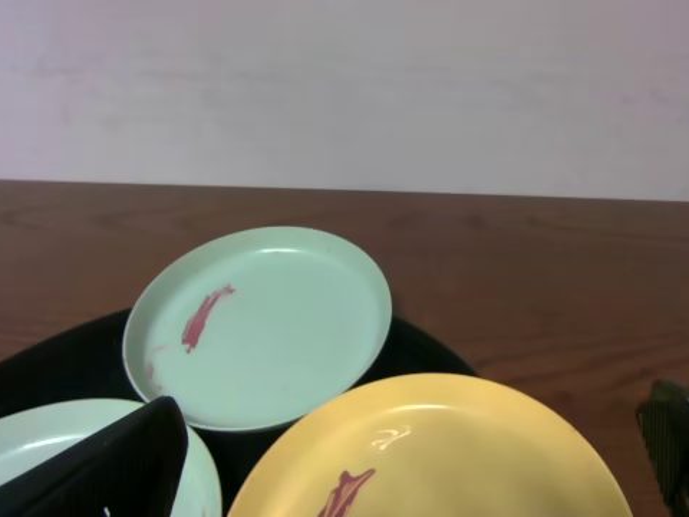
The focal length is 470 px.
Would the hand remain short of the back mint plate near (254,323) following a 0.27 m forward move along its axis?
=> No
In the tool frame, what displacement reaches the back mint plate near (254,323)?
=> 10.7 cm left, 11.3 cm down and 21.4 cm forward
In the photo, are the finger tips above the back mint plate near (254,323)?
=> No
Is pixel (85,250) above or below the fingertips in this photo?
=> Above
